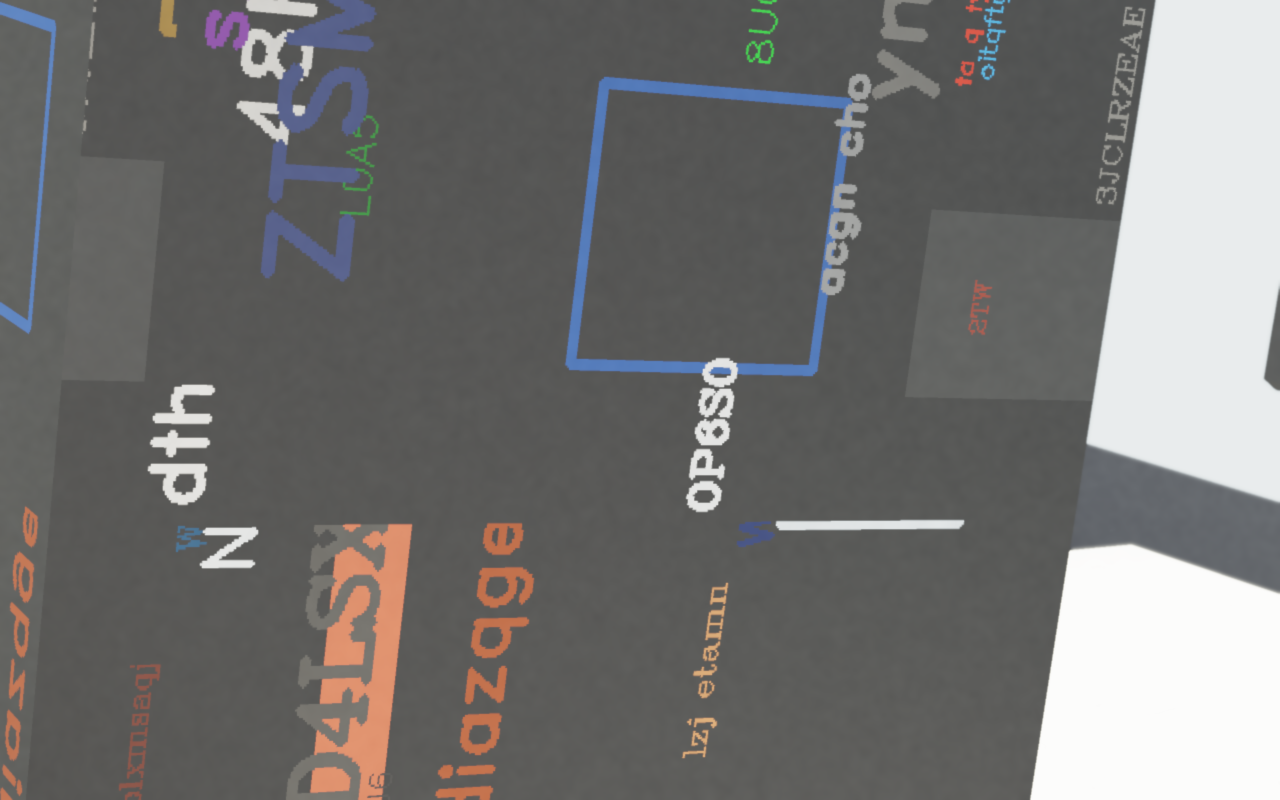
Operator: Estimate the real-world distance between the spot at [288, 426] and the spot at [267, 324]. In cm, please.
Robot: 1.4 cm
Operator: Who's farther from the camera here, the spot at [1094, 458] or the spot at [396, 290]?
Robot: The spot at [1094, 458]
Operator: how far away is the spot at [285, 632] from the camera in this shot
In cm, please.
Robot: 36.0 cm
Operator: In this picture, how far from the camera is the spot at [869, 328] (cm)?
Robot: 39.5 cm
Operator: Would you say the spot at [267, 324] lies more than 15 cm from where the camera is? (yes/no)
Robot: Yes
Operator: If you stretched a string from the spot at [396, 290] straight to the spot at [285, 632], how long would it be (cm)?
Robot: 4.8 cm
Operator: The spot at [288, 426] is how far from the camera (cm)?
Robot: 35.4 cm
